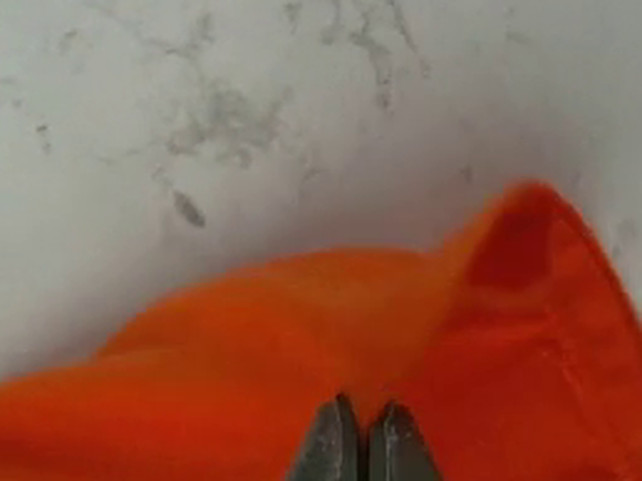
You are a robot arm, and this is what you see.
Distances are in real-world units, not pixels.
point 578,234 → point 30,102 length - 17.1 cm
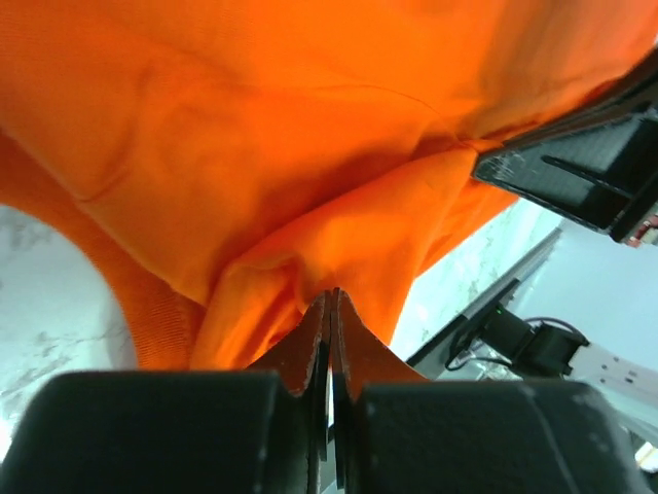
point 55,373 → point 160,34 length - 11.2 cm
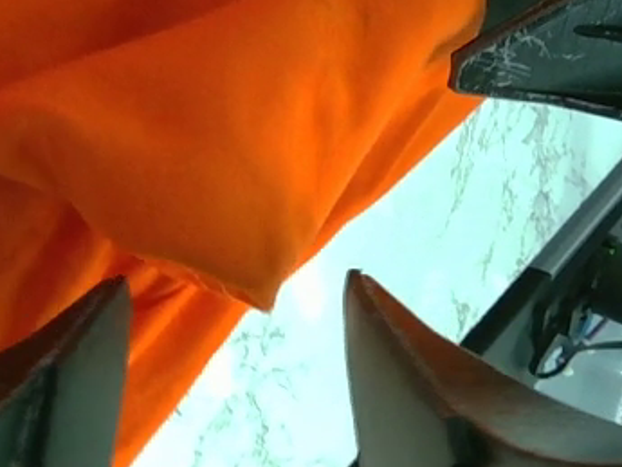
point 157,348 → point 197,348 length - 1.2 cm
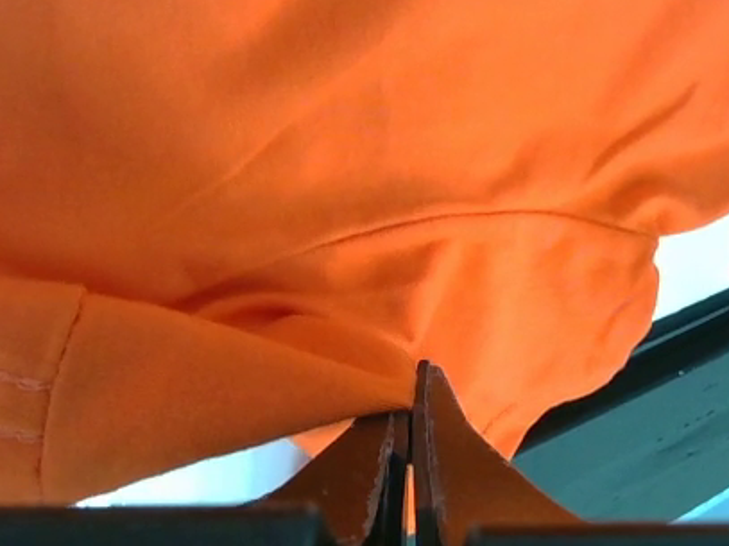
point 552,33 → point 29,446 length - 14.2 cm
